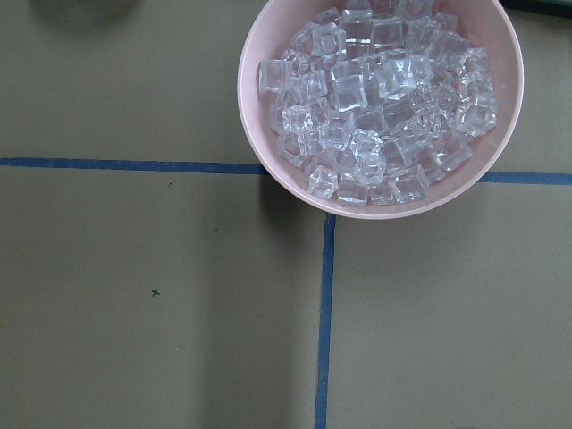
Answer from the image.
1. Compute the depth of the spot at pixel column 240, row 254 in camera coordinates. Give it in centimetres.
~40.2 centimetres.
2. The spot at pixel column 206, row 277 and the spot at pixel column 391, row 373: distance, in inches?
~7.7 inches.
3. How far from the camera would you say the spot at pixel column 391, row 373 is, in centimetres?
~38.0 centimetres.
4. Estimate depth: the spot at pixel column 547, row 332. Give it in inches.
~14.5 inches.
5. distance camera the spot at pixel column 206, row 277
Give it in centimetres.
~40.4 centimetres.
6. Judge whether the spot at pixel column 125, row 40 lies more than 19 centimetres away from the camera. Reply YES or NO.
YES.
